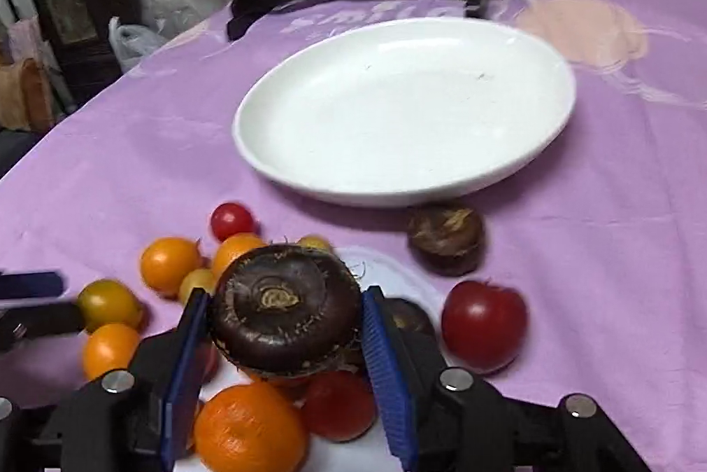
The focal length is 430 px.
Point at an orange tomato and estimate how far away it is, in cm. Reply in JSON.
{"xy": [168, 258], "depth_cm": 23.8}
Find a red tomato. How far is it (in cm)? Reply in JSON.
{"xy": [231, 217], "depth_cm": 25.8}
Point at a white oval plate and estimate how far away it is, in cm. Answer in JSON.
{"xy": [394, 113], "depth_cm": 32.5}
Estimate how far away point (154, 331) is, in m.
0.231
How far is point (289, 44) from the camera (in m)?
0.485
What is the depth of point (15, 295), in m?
0.236
